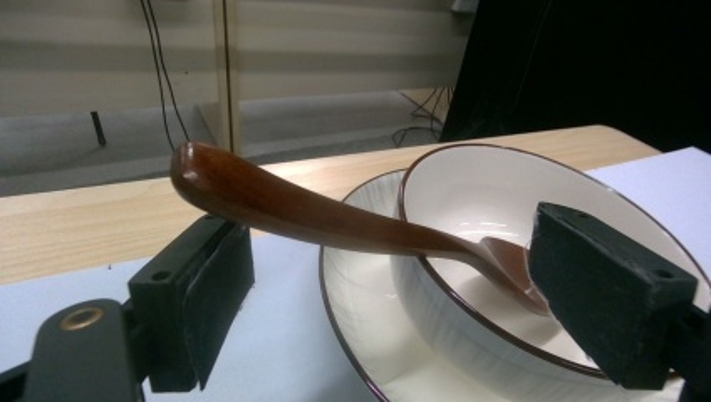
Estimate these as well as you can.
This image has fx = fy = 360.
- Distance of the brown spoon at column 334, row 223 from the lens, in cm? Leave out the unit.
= 8.6
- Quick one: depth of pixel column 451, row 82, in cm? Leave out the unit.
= 184.5
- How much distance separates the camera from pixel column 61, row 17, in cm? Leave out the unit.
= 92.8
